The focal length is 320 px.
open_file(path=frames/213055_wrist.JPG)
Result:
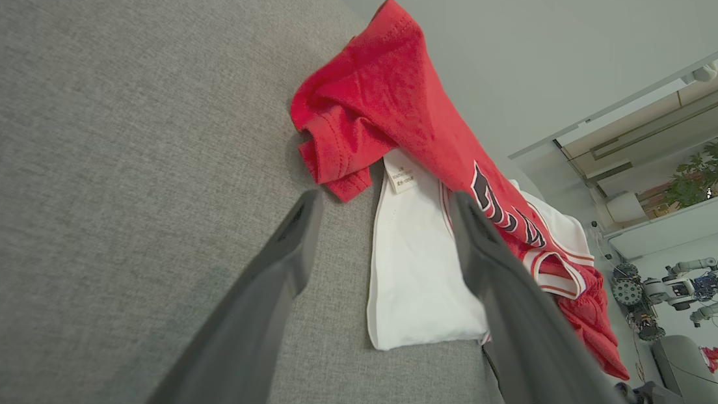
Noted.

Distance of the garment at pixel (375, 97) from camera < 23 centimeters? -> Yes.
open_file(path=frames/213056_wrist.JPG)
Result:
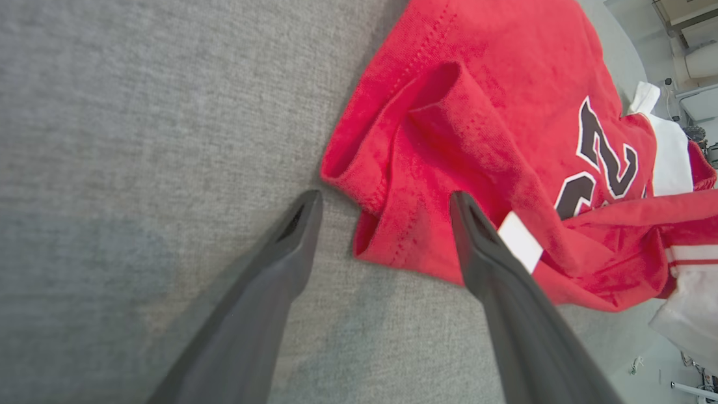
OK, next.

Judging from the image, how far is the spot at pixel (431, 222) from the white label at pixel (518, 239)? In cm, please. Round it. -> About 4 centimeters.
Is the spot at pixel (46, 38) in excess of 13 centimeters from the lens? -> No.
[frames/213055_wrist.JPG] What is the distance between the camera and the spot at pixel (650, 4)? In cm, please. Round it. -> About 55 centimeters.
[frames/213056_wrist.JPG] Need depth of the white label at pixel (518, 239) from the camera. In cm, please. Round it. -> About 13 centimeters.
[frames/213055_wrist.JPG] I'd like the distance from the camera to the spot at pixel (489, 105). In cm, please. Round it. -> About 79 centimeters.
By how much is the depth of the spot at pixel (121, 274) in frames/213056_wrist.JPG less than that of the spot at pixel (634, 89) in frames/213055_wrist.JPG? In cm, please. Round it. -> 64 centimeters.
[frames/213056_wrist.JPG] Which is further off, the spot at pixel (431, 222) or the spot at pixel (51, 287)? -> The spot at pixel (431, 222).
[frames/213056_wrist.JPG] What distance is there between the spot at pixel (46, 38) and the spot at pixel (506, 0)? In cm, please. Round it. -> About 16 centimeters.
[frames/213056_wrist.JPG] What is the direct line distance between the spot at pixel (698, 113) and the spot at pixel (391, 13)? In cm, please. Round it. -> About 433 centimeters.
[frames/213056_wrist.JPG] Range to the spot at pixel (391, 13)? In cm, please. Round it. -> About 12 centimeters.
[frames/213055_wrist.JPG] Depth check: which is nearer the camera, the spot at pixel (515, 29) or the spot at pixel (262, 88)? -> The spot at pixel (262, 88).
